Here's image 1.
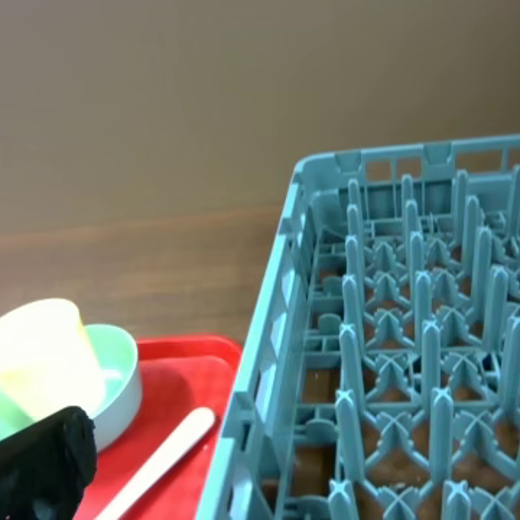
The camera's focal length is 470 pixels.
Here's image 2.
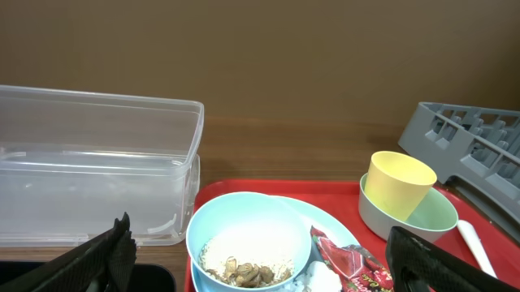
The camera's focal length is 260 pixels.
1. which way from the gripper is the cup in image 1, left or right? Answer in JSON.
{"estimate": "left"}
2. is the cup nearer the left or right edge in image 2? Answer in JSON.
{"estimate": "right"}
